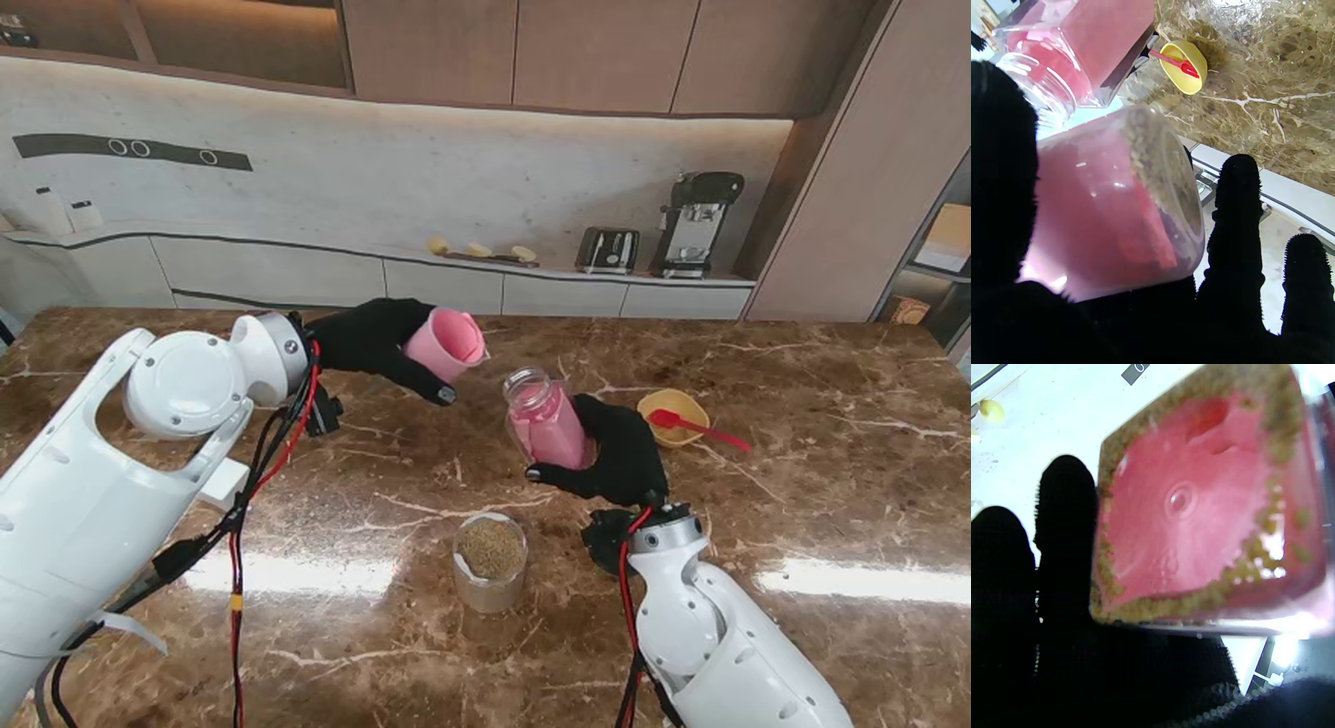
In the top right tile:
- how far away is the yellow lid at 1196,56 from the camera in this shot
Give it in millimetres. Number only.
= 447
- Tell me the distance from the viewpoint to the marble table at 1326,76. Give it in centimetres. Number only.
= 32.7
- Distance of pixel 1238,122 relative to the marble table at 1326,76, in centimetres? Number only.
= 20.3
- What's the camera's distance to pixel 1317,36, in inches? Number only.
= 11.8
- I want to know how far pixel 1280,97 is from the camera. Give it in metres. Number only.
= 0.403
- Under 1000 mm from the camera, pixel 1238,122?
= Yes
